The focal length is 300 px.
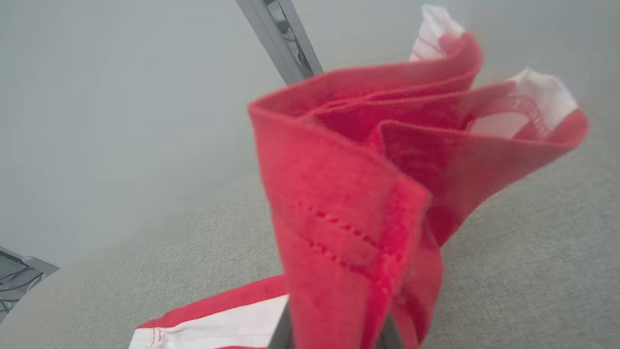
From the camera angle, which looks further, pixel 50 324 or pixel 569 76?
pixel 50 324

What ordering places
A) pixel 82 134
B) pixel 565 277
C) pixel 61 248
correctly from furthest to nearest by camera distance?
pixel 61 248 → pixel 82 134 → pixel 565 277

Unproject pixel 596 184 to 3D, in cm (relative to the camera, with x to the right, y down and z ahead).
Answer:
(17.4, 0.5, 16.2)

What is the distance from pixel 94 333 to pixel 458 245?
356 mm

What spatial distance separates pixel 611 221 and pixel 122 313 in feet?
1.324

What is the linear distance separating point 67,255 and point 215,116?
0.656 m

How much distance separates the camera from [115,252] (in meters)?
0.407

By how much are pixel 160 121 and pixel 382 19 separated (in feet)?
1.439

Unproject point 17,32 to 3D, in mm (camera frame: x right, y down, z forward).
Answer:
(-440, -214, 452)

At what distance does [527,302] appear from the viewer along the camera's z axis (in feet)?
0.458

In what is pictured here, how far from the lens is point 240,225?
0.301m

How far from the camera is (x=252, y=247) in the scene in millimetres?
267

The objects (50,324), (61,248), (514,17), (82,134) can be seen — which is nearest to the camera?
(50,324)

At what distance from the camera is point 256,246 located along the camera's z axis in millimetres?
264

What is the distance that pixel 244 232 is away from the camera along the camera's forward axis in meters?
0.288

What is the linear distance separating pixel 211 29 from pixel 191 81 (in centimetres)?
10.0

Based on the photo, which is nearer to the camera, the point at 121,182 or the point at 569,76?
the point at 569,76

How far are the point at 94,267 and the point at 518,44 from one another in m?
0.745

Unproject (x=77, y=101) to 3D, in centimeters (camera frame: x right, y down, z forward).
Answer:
(-40.8, -12.8, 53.6)

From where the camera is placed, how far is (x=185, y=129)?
59.3 cm

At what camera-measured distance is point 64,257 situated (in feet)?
2.750

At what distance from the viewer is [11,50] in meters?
0.468

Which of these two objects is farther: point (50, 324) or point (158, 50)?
point (158, 50)
